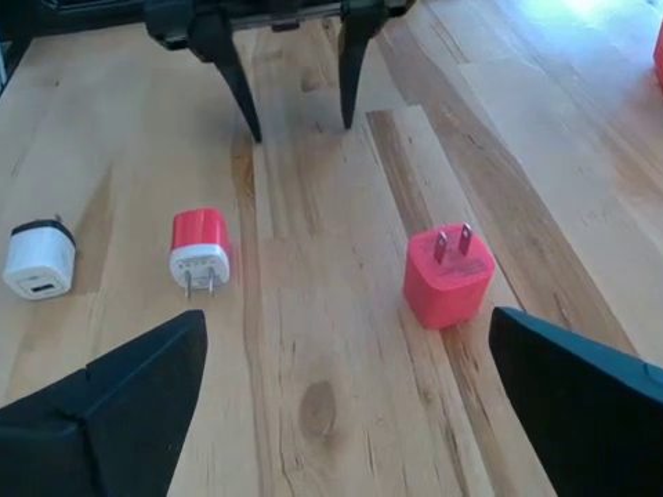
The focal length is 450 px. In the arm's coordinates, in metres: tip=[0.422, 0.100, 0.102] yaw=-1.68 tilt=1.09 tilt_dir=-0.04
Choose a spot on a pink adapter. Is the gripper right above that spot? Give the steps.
Pink adapter: at (448, 278)
Where the gripper would land: (376, 459)
Error right in the picture ≈ 0.039 m
Error up in the picture ≈ 0.065 m
Picture right, in the arm's axes = (cos(yaw), sin(yaw)) = (cos(-1.68), sin(-1.68)) = (-0.109, -0.994)
Picture up, in the arm's axes = (-sin(yaw), cos(yaw)) = (0.994, -0.109)
Move = error right × picture right + error up × picture up = 0.039 × (-0.109, -0.994) + 0.065 × (0.994, -0.109) = (0.060, -0.046) m
New position = tip + move = (0.422, 0.100) + (0.060, -0.046) = (0.482, 0.054) m
Length of the move = √(0.060² + (-0.046)²) = 0.076 m
Lined up (within 0.02 m)? 0.076 ≥ 0.02, so no
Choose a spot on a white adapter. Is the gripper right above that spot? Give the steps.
White adapter: at (39, 260)
Where the gripper would land: (376, 459)
Error right in the picture ≈ -0.170 m
Error up in the picture ≈ 0.096 m
Picture right, in the arm's axes = (cos(yaw), sin(yaw)) = (cos(-1.68), sin(-1.68)) = (-0.109, -0.994)
Picture up, in the arm's axes = (-sin(yaw), cos(yaw)) = (0.994, -0.109)
Move = error right × picture right + error up × picture up = -0.170 × (-0.109, -0.994) + 0.096 × (0.994, -0.109) = (0.114, 0.159) m
New position = tip + move = (0.422, 0.100) + (0.114, 0.159) = (0.536, 0.259) m
Length of the move = √(0.114² + 0.159²) = 0.196 m
Lined up (within 0.02 m)? 0.196 ≥ 0.02, so no
